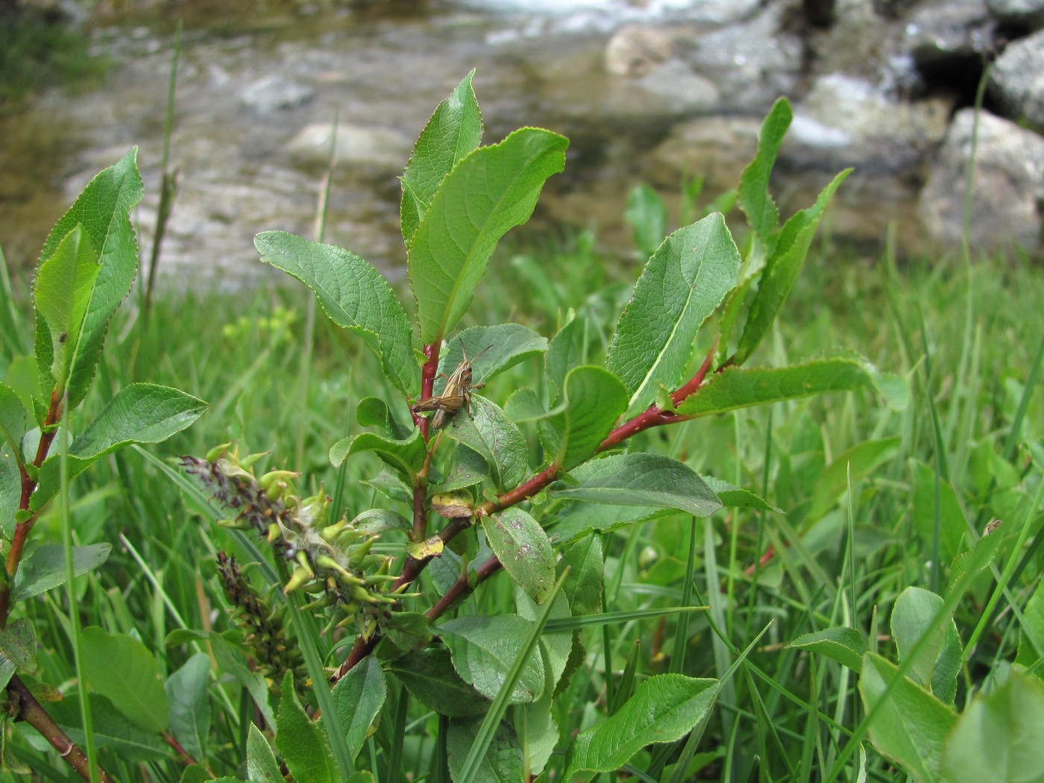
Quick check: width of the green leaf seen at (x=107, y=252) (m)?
0.02 m
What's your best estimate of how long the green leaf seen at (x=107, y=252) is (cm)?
6 cm
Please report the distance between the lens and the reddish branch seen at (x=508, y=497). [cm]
25 cm
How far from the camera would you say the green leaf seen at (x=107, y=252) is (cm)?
27 cm
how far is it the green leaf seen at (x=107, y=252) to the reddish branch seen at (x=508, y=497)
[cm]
10 cm
